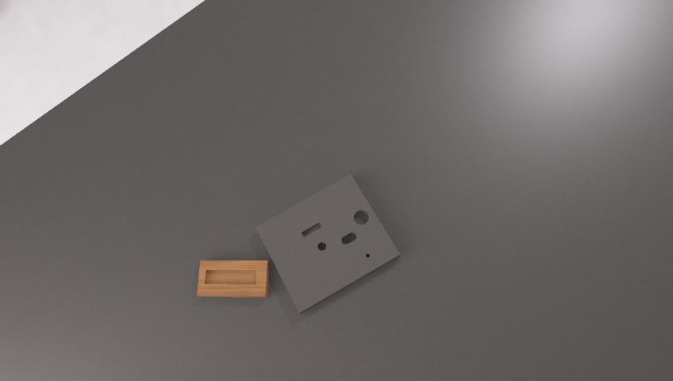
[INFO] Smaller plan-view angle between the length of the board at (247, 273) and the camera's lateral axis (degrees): 1
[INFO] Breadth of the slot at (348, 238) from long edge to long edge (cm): 0.9
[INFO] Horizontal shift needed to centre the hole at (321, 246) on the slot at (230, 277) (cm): 10.4
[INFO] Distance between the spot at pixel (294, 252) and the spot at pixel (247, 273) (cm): 5.7
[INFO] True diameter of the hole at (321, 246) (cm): 0.9
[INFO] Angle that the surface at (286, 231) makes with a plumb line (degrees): 90
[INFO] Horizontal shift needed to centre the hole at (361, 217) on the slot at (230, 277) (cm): 15.4
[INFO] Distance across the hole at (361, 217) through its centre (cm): 1.6
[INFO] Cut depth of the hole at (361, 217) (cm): 0.7
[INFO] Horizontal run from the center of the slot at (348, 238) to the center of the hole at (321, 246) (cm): 3.0
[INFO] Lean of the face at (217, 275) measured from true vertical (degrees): 90
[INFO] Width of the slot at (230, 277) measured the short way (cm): 1.6
